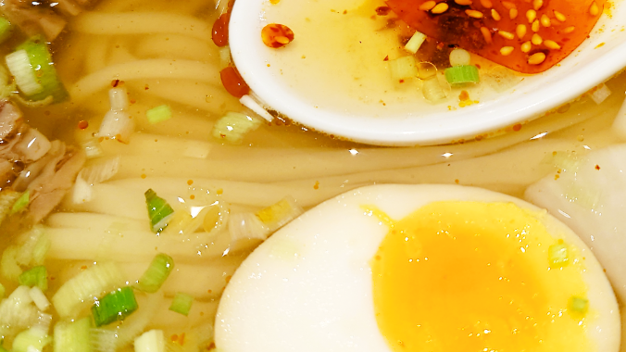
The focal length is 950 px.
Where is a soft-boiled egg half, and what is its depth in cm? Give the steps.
Location: (419, 330)
Edge pixels: (217, 330), (617, 330)
Apparent size = 617 - 217 = 400 px
Physical size ≈ 5.5 cm
Depth = focal length · physical size / apparent size = 950 · 5.5 / 400 = 13.1 cm
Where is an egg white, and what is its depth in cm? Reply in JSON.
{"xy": [344, 346], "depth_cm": 13.0}
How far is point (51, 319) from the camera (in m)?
0.136
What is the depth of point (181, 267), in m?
0.142
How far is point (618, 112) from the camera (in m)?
0.154
